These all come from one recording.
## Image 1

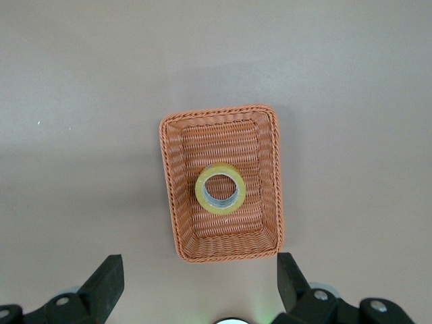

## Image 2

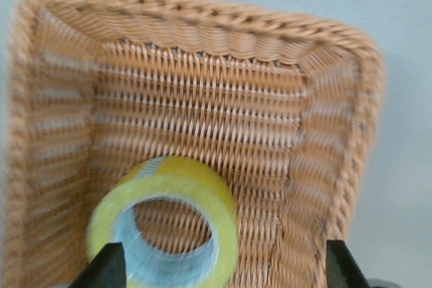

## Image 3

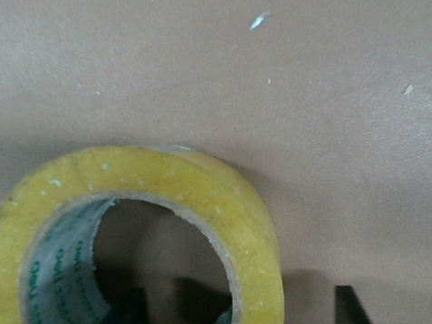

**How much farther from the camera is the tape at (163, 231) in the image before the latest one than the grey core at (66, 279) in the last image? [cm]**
16.2 centimetres

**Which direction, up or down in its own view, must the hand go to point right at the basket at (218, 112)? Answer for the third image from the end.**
Up

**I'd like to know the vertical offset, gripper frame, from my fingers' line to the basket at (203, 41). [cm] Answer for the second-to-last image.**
Up by 10.8 centimetres

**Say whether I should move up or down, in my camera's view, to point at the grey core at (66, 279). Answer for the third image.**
Up

